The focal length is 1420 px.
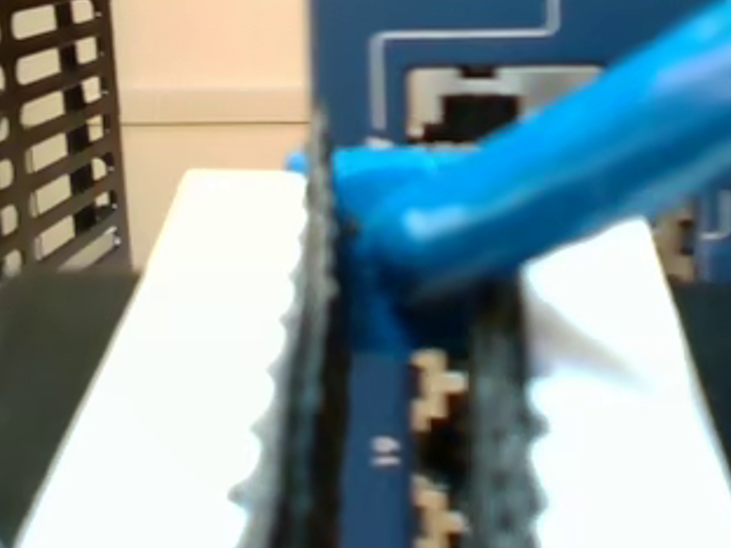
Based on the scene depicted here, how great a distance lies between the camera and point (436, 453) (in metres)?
0.144

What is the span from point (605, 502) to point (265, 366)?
23 mm

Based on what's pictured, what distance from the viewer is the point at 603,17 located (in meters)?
0.130

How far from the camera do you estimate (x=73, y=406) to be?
0.267 ft

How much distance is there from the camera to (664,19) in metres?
0.130

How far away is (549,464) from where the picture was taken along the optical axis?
76 millimetres

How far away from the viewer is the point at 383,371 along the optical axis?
0.142 m

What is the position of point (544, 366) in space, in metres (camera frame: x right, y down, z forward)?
(0.011, 0.006, 0.084)

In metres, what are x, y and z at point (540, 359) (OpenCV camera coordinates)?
(0.010, 0.005, 0.085)

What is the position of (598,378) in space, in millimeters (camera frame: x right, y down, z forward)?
(14, 6, 83)

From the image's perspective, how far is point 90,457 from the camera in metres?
0.077

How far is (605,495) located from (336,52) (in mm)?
71

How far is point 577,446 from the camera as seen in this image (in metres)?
0.077

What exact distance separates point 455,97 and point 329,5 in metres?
0.015

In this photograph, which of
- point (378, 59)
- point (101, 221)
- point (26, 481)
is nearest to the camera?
point (26, 481)

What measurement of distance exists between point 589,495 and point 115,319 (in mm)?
33

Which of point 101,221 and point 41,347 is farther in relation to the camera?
point 101,221

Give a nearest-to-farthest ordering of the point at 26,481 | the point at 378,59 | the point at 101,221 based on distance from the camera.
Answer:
the point at 26,481 < the point at 378,59 < the point at 101,221

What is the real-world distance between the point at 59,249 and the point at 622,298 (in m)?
0.423

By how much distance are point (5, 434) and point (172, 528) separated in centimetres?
1.3

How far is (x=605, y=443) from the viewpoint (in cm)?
7.7

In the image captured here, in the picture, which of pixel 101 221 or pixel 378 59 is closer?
pixel 378 59
